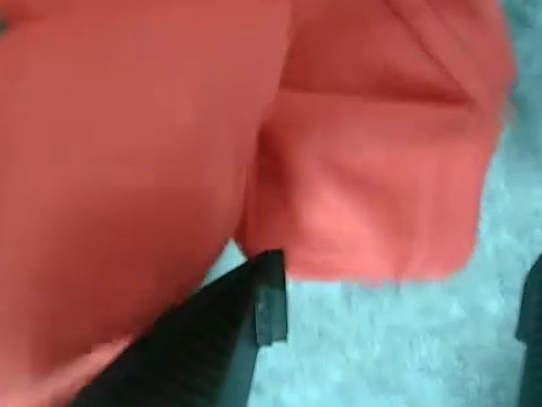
> What's the camera's distance to the surface at x=205, y=374?
9.7 cm.
> What's the camera's distance to the surface at x=217, y=347?
10.3 cm.
> What's the camera's distance to the surface at x=176, y=346?
10.3 cm.
> What's the camera's distance to the surface at x=513, y=356?
18.1 cm.
